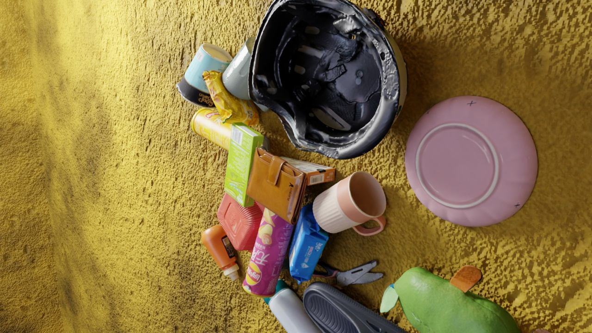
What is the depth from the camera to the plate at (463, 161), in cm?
60.6
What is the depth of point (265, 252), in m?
0.835
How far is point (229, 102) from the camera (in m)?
0.892
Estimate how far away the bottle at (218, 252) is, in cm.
109.8
